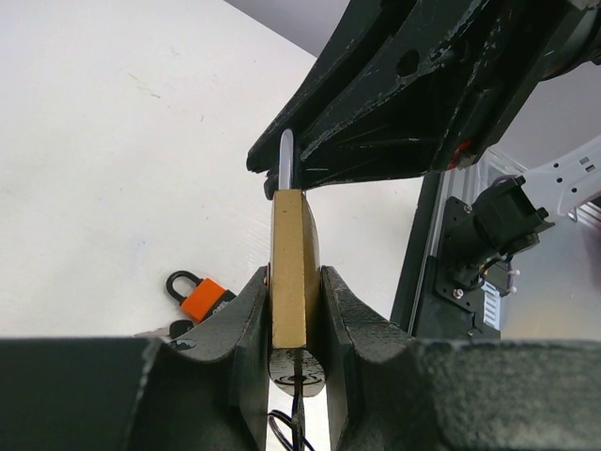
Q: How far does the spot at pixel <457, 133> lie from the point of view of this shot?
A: 15.6 centimetres
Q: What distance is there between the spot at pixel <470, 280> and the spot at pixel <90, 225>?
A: 49.6 centimetres
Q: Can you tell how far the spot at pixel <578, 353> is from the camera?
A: 3.3 centimetres
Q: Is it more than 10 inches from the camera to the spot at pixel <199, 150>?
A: yes
